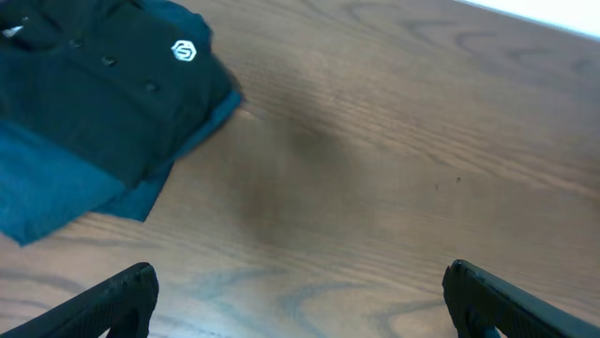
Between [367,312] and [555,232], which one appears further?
[555,232]

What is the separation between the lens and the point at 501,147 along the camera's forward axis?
46.4cm

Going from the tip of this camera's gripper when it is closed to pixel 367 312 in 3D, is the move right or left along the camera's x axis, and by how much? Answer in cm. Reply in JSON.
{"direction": "right", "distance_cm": 7.7}

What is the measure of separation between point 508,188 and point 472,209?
0.247ft

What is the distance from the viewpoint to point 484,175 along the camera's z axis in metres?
0.443

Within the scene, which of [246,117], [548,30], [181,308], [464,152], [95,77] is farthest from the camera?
[548,30]

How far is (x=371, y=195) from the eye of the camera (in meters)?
0.404

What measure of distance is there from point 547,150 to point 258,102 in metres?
0.457

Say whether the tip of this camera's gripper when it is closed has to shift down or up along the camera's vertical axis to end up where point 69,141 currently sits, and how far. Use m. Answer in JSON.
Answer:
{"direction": "up", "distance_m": 0.060}

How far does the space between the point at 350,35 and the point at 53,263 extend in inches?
19.45

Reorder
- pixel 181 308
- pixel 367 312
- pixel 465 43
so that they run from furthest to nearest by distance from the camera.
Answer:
pixel 465 43 → pixel 367 312 → pixel 181 308

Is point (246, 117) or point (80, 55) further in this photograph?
point (246, 117)

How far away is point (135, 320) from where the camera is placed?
8.4 centimetres

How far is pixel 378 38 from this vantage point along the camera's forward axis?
0.495 m

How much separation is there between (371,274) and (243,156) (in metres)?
0.217

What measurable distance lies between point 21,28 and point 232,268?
0.322 m

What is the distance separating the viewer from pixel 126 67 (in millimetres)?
289

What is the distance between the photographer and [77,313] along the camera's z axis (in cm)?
6.3

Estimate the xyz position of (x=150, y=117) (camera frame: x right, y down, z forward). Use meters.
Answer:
(-0.146, -0.050, 0.290)

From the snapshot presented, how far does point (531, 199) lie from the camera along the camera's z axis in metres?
0.442

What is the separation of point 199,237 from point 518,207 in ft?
1.443

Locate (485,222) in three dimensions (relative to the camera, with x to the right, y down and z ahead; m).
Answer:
(0.253, 0.073, 0.418)

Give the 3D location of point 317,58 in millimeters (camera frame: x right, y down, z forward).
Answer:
(23, -169, 462)

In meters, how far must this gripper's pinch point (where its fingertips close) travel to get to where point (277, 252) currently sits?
0.275

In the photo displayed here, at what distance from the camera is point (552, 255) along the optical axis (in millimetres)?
418

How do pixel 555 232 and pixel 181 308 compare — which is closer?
pixel 181 308

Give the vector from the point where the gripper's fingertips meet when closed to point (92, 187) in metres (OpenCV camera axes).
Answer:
(-0.198, -0.017, 0.190)
